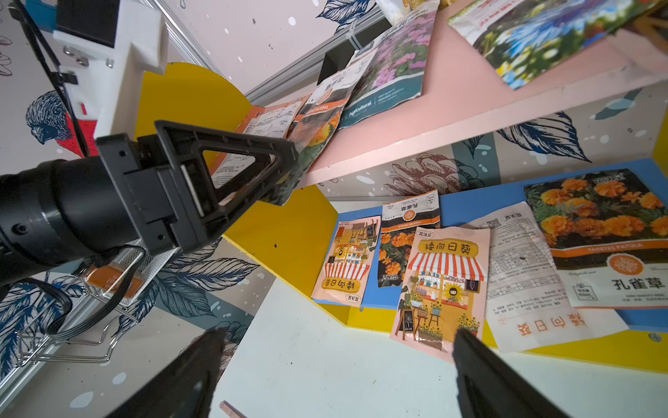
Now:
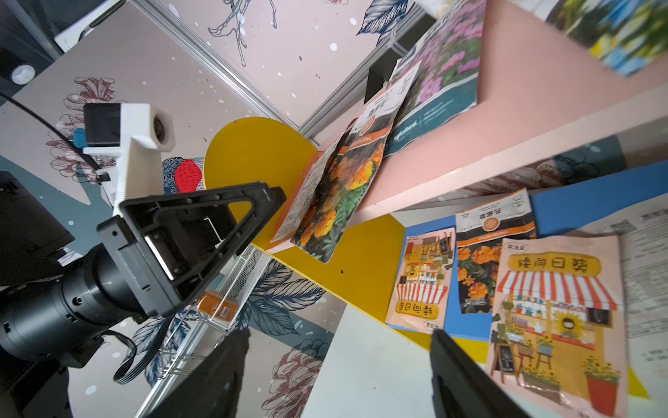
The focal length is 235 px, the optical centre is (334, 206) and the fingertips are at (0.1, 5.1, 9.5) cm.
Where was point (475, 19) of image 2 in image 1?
[425, 31]
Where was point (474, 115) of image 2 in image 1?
[417, 104]
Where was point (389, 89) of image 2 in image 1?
[347, 69]
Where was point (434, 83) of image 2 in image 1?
[389, 73]
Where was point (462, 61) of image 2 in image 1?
[413, 60]
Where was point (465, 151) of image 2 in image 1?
[409, 128]
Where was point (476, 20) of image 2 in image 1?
[426, 32]
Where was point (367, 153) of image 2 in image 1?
[324, 119]
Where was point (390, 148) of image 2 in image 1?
[345, 121]
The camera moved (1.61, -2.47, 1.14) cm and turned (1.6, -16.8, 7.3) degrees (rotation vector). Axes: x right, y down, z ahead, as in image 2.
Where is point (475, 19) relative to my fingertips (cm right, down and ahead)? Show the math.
Match in image 1: (425, 31)
Lens distortion: small
With the camera's turn undone = (425, 31) rotated by (-1.6, 16.8, -7.3) degrees = (485, -2)
Shift in y = -2 - 19 = -21 px
Pixels from centre = -2 - 206 = -208 px
Depth = (focal length * move down - pixels from centre * move ahead) / shift = (235 * (-2.47) - (-208) * 1.14) / (-21) = (-580.45 - (-237.12)) / (-21) = -343.33 / (-21) = 16.3 cm
Right of the camera ~ 9.8 cm
Down from the camera ~ -12.1 cm
Offset = (right, down, depth) - fingertips = (9.8, -12.1, 16.3) - (0.1, 5.1, 9.5) = (9.7, -17.2, 6.8) cm
If I closed now, would that point be between the fingertips? no
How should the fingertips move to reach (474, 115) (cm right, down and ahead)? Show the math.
Match in image 1: (417, 104)
Lens distortion: small
With the camera's turn undone = (417, 104) rotated by (-1.6, 16.8, -7.3) degrees = (488, 81)
Shift in y = 81 - 115 = -34 px
Pixels from centre = 81 - 206 = -125 px
Depth = (focal length * move down - pixels from centre * move ahead) / shift = (235 * (-2.47) - (-125) * 1.14) / (-34) = (-580.45 - (-142.5)) / (-34) = -437.95 / (-34) = 12.9 cm
Right of the camera ~ 7.7 cm
Down from the camera ~ -4.7 cm
Offset = (right, down, depth) - fingertips = (7.7, -4.7, 12.9) - (0.1, 5.1, 9.5) = (7.6, -9.8, 3.4) cm
If I closed now, would that point be between the fingertips? no
